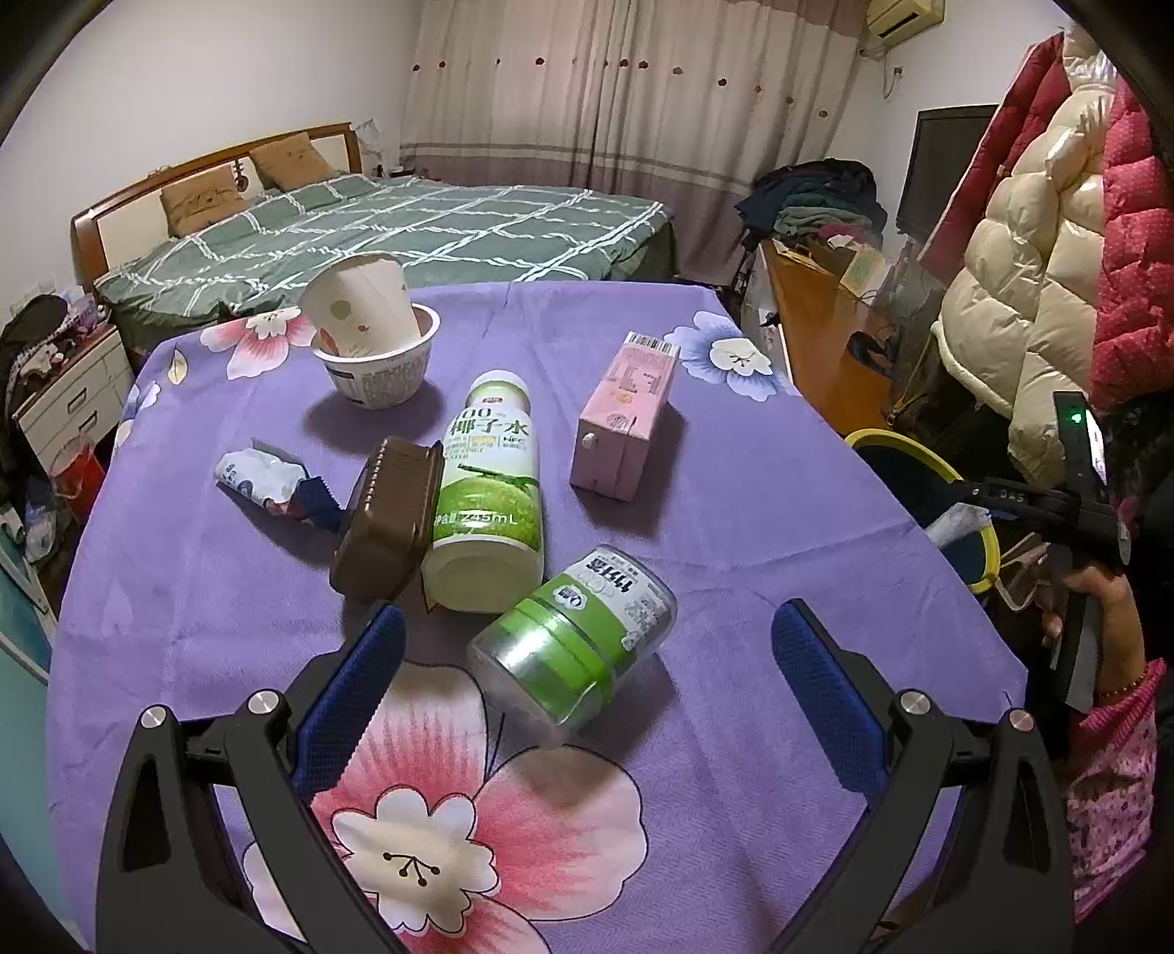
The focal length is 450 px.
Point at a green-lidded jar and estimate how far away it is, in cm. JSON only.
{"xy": [579, 638], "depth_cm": 14.5}
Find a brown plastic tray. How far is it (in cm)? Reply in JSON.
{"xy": [388, 514], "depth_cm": 15.6}
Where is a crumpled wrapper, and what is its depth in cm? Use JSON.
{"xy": [265, 481], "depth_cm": 21.4}
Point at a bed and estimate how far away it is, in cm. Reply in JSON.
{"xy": [382, 219], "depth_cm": 137.4}
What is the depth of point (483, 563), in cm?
16.7
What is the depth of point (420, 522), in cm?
16.1
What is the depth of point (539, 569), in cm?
17.7
